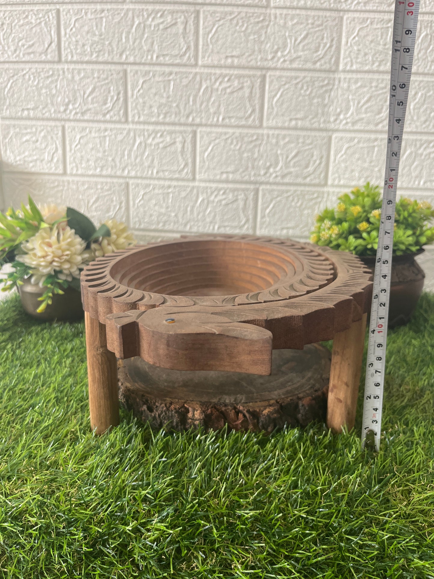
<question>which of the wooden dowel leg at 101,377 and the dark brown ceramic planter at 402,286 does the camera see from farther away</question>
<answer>dark brown ceramic planter</answer>
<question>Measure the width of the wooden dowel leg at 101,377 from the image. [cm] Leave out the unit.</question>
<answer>2.3</answer>
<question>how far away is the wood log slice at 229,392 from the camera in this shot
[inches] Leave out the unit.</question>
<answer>22.5</answer>
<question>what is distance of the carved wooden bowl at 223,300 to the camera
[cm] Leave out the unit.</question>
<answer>52.4</answer>
